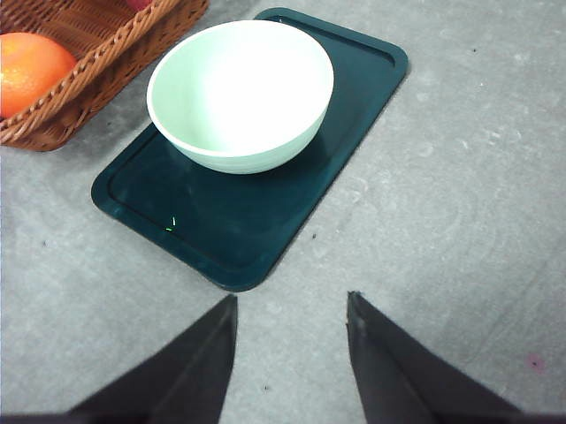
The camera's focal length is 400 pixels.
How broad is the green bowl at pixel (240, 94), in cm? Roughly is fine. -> 13 centimetres
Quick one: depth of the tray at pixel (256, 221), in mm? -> 299 millimetres
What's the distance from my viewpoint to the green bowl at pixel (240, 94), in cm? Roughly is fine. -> 34 centimetres
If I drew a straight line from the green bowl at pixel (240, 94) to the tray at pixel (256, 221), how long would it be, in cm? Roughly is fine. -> 12 centimetres
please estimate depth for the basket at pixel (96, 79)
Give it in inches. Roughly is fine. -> 13 inches
